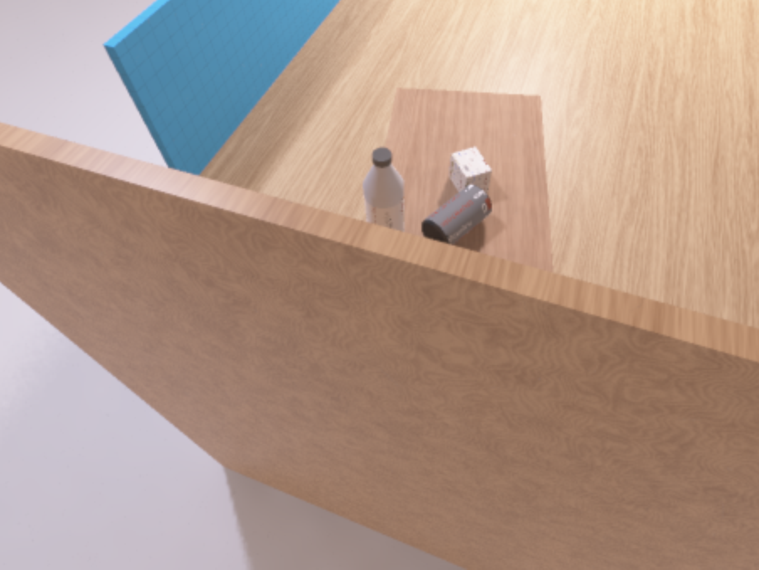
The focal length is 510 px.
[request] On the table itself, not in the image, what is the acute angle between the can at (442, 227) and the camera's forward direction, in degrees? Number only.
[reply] 52
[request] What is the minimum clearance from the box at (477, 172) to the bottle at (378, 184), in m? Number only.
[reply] 0.14
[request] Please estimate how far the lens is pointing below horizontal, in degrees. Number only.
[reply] 58
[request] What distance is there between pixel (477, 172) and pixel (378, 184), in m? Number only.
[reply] 0.24
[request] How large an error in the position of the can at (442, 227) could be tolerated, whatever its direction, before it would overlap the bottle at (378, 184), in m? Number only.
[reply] 0.03
